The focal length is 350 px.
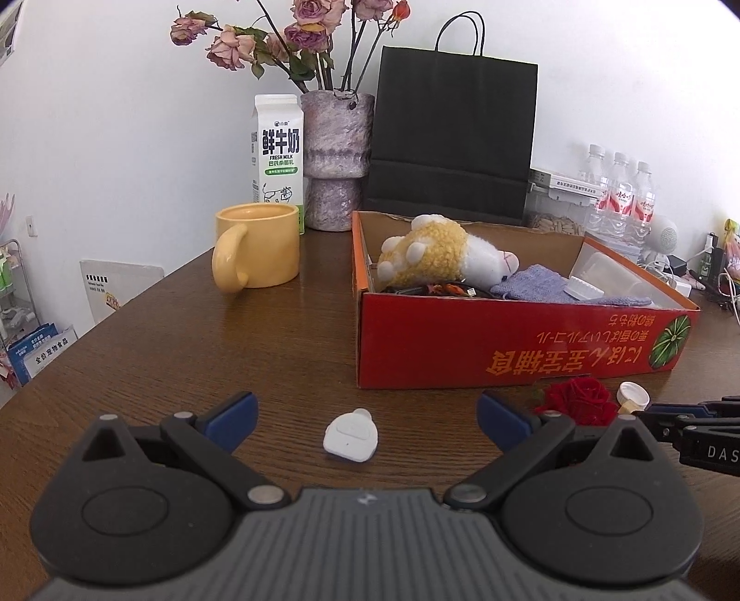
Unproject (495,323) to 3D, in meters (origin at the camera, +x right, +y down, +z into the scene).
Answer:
(0.078, 0.009, 0.201)

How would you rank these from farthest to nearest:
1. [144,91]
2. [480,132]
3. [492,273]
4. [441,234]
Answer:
1. [144,91]
2. [480,132]
3. [492,273]
4. [441,234]

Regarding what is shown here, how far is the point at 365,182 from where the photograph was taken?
557 millimetres

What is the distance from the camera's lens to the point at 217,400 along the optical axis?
0.204 metres

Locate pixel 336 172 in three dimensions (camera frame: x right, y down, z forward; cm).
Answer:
(-4.9, -21.7, 51.8)

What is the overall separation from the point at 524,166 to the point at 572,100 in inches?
9.07

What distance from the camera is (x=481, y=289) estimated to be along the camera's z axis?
0.312 metres

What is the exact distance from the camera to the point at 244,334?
0.278m

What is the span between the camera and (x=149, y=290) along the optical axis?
1.115ft

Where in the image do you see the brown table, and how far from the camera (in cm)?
[162,333], 26.6 cm

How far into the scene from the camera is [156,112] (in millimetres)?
618

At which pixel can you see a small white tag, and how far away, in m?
(349, 435), 0.173 m

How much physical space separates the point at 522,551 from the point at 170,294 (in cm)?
38.2

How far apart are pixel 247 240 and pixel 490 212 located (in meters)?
0.378

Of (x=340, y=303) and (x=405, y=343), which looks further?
(x=340, y=303)

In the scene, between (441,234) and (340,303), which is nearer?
(441,234)

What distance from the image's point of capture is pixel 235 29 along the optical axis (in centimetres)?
34.6

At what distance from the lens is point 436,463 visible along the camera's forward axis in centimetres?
17.1

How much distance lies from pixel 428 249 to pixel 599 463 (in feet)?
0.794
